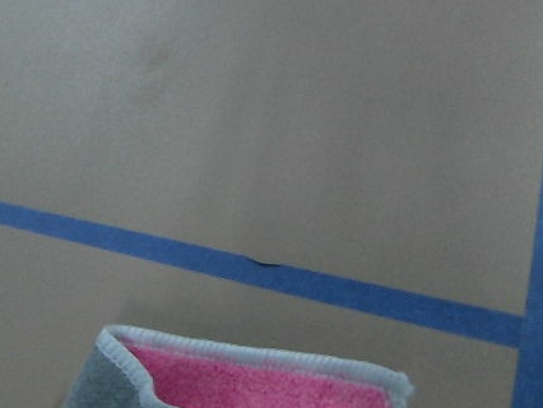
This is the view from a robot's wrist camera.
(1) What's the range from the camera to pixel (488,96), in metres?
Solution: 0.21
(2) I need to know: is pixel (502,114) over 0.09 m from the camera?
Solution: Yes
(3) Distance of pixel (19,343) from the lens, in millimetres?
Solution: 248
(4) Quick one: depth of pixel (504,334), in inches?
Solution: 7
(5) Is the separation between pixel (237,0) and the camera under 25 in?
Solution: Yes
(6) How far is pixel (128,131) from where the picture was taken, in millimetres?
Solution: 268
